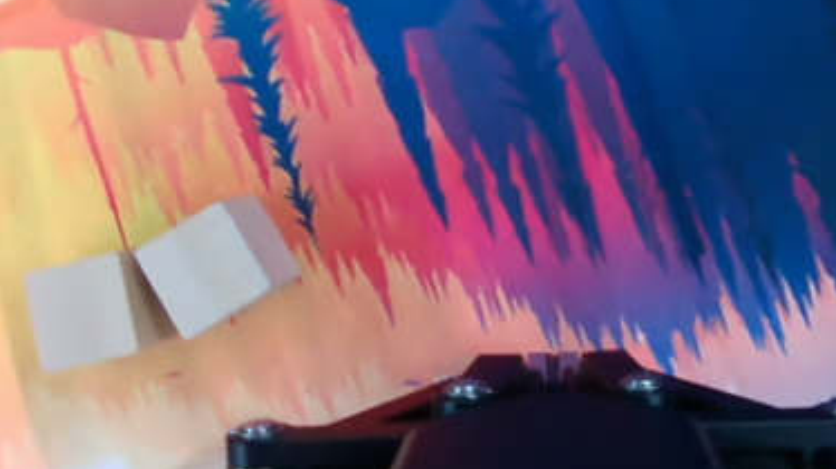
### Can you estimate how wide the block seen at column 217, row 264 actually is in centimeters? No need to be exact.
4 cm

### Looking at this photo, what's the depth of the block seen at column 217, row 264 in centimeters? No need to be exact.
30 cm

